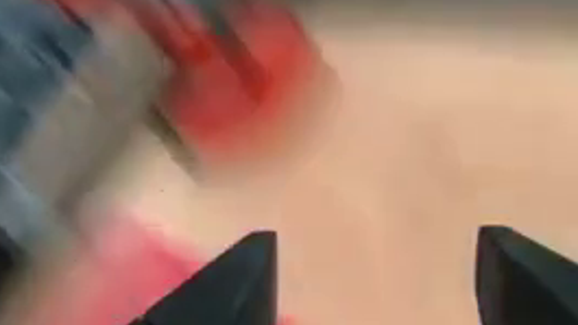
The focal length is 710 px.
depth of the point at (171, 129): 25.7 in
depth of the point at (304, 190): 20.0 in
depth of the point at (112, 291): 20.7 in
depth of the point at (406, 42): 20.9 in
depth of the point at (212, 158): 23.8 in
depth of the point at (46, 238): 27.4 in
